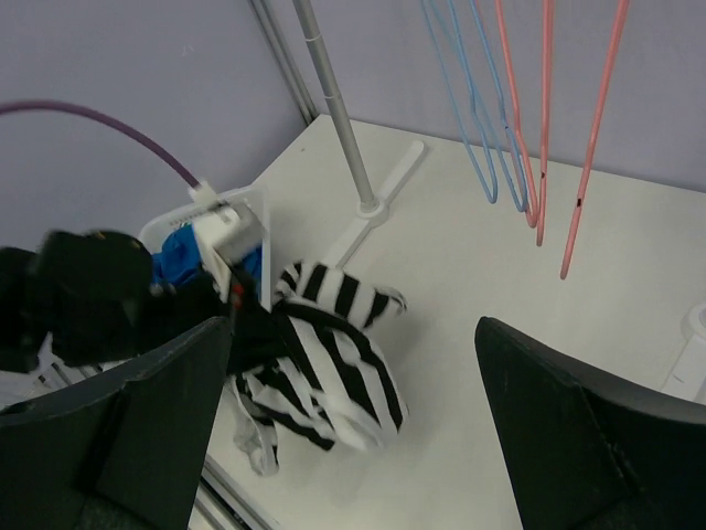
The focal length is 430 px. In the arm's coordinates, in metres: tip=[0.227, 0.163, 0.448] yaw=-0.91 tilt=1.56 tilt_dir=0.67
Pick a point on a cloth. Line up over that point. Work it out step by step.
Cloth: at (322, 381)
Where the gripper would land: (471, 527)
Offset right in the picture ≈ -0.100 m
Offset up in the picture ≈ 0.093 m
Picture right, in the arm's axes = (cos(yaw), sin(yaw)) = (cos(-0.91), sin(-0.91)) = (0.614, -0.790)
Picture up, in the arm's axes = (-sin(yaw), cos(yaw)) = (0.790, 0.614)
Move = offset right × picture right + offset up × picture up = -0.100 × (0.614, -0.790) + 0.093 × (0.790, 0.614) = (0.012, 0.136) m
Goal = tip + move = (0.227, 0.163) + (0.012, 0.136) = (0.239, 0.299) m
Length of the move = √(0.012² + 0.136²) = 0.137 m
Lined up to begin with (within 0.02 m)? 0.137 ≥ 0.02, so no
